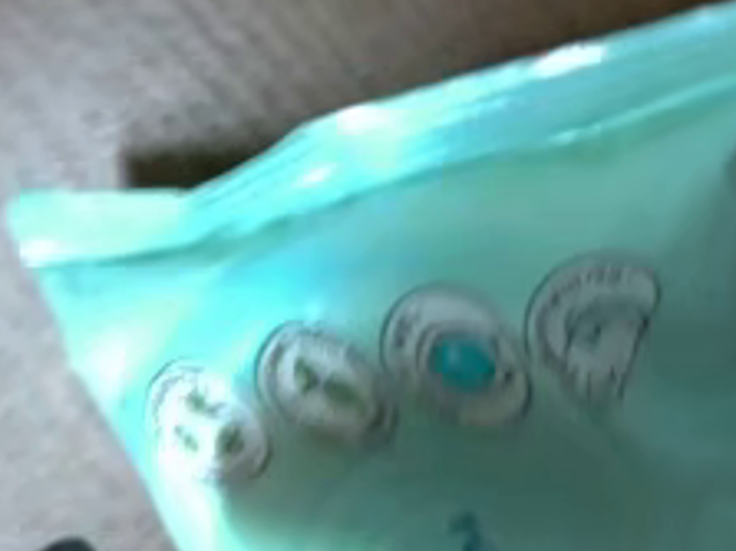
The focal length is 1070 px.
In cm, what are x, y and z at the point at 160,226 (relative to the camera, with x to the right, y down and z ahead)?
(-2.1, -0.5, 11.4)

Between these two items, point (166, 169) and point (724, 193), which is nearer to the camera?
point (724, 193)

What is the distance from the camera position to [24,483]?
15.1cm

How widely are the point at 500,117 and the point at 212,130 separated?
0.04m

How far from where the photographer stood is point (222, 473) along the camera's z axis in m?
0.11

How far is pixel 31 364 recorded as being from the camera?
0.479 ft

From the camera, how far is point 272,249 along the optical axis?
0.357 ft

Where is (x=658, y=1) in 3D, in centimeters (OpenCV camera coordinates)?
(3.2, -3.0, 11.4)

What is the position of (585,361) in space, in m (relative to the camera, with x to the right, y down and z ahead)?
(0.021, 0.008, 0.102)

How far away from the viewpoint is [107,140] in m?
0.14

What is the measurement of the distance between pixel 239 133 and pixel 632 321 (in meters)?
0.05

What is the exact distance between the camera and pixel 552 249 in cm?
10.1

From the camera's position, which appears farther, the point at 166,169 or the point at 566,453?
the point at 166,169

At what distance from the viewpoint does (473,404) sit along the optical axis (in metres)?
0.10

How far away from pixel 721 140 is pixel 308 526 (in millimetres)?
55

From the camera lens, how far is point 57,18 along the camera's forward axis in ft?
0.43

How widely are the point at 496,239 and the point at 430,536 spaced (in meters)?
0.03

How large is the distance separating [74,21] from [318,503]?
2.54 inches

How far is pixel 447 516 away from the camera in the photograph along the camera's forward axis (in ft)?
0.34
